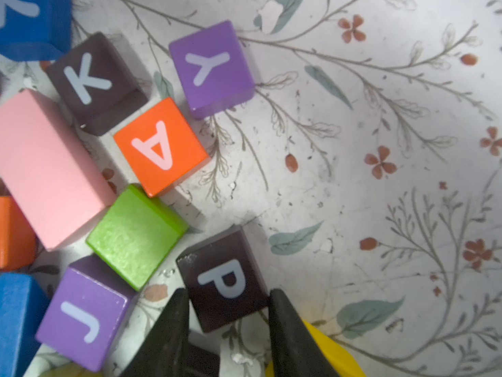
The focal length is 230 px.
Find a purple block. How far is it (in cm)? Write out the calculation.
Pixel: (210, 61)
Endpoints: (181, 81), (245, 58)
Size in pixels = √((245 − 181)² + (81 − 58)²) = 68 px
Physical size ≈ 2.9 cm
Distance from the camera = focal length × physical size / size in pixels = 230 × 2.9 / 68 = 9.8 cm
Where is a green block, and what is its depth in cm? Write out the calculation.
Pixel: (140, 230)
Endpoints: (106, 213), (164, 257)
Size in pixels = √((164 − 106)² + (257 − 213)²) = 73 px
Physical size ≈ 2.9 cm
Distance from the camera = focal length × physical size / size in pixels = 230 × 2.9 / 73 = 9.1 cm
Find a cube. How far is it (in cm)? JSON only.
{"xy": [28, 4], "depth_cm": 10.0}
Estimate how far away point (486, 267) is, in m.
0.11
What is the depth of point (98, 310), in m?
0.09
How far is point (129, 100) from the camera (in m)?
0.10
